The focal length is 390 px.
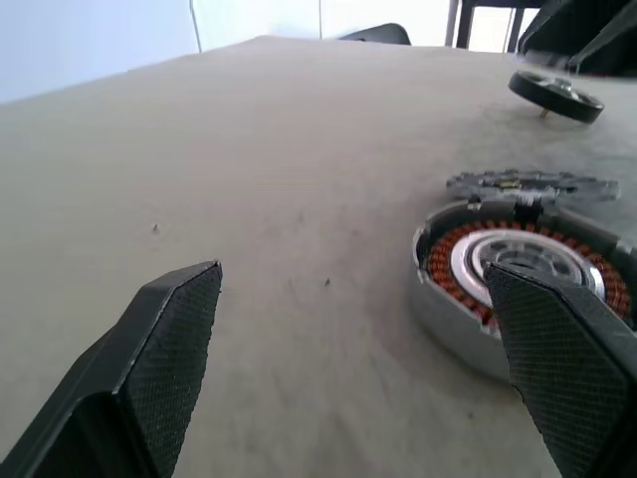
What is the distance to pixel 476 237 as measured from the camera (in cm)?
16.7

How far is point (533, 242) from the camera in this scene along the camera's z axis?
6.42 inches

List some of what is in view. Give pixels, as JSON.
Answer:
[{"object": "grey notched-edge lid", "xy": [517, 185]}]

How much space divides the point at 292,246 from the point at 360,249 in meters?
0.035

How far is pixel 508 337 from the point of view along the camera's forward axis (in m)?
0.092

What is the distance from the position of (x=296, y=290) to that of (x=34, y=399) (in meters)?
0.106

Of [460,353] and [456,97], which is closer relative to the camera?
[460,353]

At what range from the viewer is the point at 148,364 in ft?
0.208

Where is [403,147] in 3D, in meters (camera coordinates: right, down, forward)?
(0.066, -0.073, 0.301)

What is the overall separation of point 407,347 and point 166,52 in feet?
2.273

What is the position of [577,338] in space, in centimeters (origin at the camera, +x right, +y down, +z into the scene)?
(4.5, 1.7, 6.6)

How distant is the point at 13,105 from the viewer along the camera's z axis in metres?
0.457

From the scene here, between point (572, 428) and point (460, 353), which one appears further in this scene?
point (460, 353)

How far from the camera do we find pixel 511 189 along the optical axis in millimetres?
214

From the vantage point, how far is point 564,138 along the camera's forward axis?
1.010 ft

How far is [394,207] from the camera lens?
9.03 inches

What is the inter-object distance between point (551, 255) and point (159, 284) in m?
0.148
